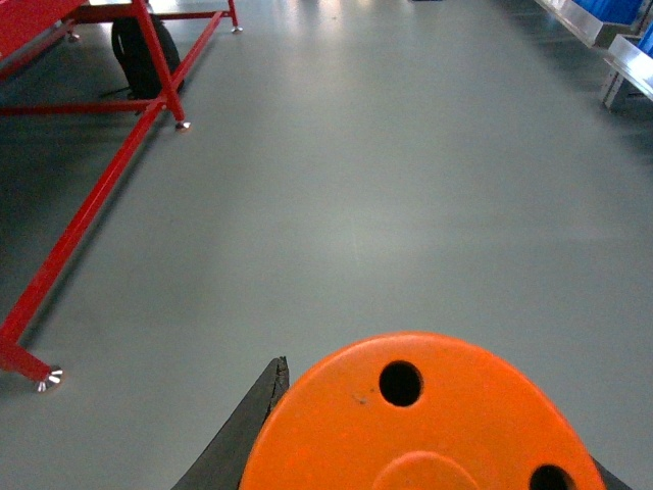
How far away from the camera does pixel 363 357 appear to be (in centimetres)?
7.0

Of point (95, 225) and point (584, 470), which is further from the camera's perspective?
point (95, 225)

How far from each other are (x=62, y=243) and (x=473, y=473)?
162.9cm

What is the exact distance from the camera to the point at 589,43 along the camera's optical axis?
2017mm

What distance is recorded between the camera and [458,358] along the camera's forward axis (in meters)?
0.068

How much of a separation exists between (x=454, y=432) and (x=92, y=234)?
1865mm

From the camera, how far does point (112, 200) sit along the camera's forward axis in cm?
178.7

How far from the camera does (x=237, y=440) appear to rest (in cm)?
7.7

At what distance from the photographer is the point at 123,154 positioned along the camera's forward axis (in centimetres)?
173.9

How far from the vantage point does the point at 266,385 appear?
84 mm

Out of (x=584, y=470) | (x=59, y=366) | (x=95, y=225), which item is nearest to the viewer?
(x=584, y=470)

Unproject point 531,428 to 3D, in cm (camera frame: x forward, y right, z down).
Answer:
(6.5, 3.2, 2.8)

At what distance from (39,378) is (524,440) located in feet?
4.662

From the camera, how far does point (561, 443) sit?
0.065 meters

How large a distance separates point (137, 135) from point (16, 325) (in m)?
1.012

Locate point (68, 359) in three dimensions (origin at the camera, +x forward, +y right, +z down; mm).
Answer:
(1253, -813, 327)

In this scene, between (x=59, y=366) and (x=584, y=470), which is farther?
(x=59, y=366)

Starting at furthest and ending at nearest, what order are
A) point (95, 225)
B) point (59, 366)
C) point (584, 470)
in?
point (95, 225)
point (59, 366)
point (584, 470)

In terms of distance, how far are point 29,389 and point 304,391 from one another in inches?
58.30

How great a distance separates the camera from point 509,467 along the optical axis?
0.212ft

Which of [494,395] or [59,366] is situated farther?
[59,366]

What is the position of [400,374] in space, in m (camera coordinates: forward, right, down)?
(0.070, 0.011, 0.021)

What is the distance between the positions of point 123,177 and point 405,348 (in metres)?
2.115
